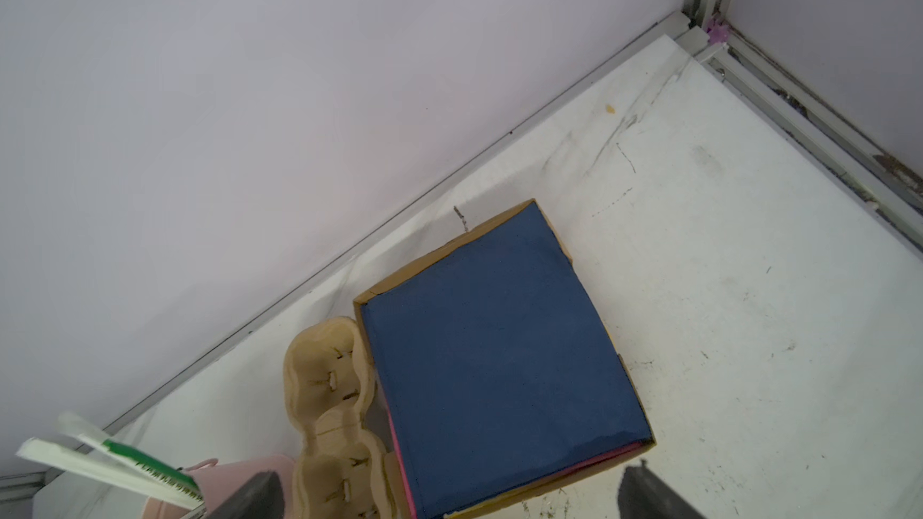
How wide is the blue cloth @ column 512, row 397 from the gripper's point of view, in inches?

approximately 8.1 in

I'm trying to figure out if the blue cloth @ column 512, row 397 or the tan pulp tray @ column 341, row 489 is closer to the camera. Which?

the blue cloth

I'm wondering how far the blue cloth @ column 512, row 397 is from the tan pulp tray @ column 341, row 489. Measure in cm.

approximately 20.7 cm

